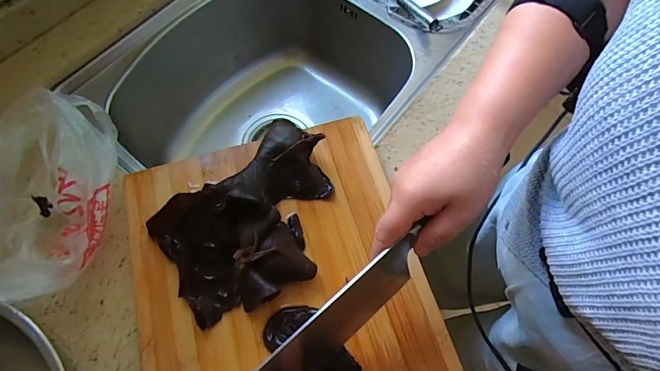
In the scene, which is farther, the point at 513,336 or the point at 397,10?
the point at 397,10

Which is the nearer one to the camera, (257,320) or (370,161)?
(257,320)

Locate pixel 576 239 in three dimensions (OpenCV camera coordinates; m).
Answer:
(0.162, 0.035, 0.238)

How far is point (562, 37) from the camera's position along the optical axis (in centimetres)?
28.0

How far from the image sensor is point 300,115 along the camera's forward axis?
75.8 centimetres

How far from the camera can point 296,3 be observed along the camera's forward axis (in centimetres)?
65.2

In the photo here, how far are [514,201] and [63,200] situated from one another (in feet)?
1.524

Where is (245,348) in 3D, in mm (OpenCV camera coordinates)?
(-81, 156, 347)

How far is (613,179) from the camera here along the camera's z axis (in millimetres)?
199

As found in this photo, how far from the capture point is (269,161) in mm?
395

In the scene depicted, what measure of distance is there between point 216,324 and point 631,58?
37.6cm

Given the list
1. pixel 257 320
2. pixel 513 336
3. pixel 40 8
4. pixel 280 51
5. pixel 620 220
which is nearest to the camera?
pixel 620 220

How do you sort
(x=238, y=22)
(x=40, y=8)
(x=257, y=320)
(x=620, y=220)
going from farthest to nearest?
(x=238, y=22)
(x=40, y=8)
(x=257, y=320)
(x=620, y=220)

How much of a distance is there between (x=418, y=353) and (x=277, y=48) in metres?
0.626

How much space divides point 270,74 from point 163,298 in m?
0.525

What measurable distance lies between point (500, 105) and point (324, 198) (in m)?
0.206

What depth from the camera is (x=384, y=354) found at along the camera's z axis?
0.348 metres

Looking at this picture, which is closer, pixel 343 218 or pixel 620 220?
pixel 620 220

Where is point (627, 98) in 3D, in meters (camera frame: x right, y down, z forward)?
(0.156, -0.046, 0.190)

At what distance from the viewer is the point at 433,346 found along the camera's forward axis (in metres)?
0.351

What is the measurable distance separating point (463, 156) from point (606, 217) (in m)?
0.093

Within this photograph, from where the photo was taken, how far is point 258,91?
74.9cm

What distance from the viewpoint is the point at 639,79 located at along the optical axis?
186 mm
